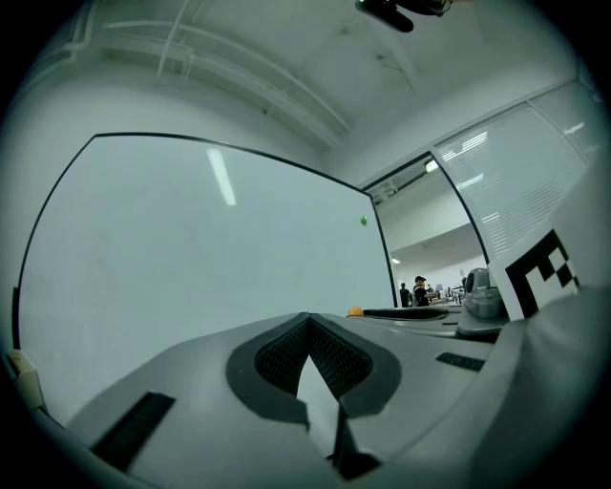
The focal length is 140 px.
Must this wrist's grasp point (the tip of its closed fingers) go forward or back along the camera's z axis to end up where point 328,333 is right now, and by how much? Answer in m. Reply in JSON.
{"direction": "back", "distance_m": 0.033}

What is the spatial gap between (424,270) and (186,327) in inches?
152.69

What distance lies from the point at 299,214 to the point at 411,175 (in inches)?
125.60

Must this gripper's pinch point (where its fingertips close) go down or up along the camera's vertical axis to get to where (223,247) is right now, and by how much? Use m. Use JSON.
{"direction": "up", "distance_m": 0.043}

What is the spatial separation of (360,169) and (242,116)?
150.5cm

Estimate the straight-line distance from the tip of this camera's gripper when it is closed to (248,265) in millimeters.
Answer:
210

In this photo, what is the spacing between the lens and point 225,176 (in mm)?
327

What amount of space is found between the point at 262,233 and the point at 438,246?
3.756 metres

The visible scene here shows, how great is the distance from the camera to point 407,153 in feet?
3.800

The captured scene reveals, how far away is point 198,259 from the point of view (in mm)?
238

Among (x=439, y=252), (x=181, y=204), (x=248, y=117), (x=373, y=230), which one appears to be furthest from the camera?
(x=439, y=252)

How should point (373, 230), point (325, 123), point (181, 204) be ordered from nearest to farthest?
1. point (181, 204)
2. point (373, 230)
3. point (325, 123)

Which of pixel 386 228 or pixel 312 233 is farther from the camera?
pixel 386 228

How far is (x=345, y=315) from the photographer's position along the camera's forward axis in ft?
1.085

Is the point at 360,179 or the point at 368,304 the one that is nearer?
the point at 368,304

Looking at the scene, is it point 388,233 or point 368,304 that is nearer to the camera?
point 368,304

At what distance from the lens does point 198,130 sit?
835 mm

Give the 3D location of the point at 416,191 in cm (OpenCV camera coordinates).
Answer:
(226.3, -105.4, 245.5)

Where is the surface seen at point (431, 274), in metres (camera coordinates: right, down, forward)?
(2.842, 0.728, 2.627)

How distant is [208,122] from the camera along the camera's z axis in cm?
91.8

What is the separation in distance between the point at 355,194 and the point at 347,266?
1.061ft

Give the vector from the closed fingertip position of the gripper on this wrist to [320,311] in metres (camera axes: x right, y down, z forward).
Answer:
(0.023, 0.104, 0.197)

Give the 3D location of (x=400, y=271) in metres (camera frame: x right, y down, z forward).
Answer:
(2.289, 0.713, 3.125)

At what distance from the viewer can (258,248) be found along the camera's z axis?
301 millimetres

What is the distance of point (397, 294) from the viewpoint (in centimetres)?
45.4

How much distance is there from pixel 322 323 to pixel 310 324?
0.46 inches

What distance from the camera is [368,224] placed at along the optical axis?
1.697 feet
